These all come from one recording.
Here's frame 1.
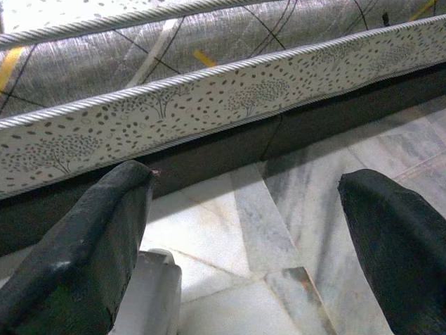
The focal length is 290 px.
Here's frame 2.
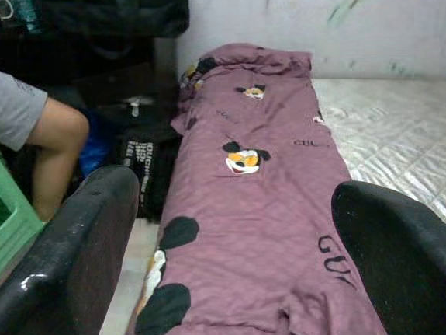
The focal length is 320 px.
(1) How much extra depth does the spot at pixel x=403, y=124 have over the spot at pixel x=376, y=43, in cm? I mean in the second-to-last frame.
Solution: 41.2 cm
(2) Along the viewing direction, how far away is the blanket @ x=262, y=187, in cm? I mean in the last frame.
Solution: 73.1 cm
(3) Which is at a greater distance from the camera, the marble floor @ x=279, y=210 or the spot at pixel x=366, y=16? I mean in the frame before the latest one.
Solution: The marble floor @ x=279, y=210
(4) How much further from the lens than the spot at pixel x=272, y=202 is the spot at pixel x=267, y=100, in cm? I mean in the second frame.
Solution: 44.9 cm
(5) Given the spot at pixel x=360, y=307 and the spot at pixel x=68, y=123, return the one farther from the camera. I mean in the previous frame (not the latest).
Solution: The spot at pixel x=360, y=307
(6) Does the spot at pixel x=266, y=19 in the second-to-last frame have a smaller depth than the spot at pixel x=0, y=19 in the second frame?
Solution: Yep
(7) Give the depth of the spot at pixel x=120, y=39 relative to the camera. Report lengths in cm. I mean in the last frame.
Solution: 98.9 cm
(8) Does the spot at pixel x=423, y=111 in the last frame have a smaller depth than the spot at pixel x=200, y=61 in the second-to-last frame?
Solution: Nope
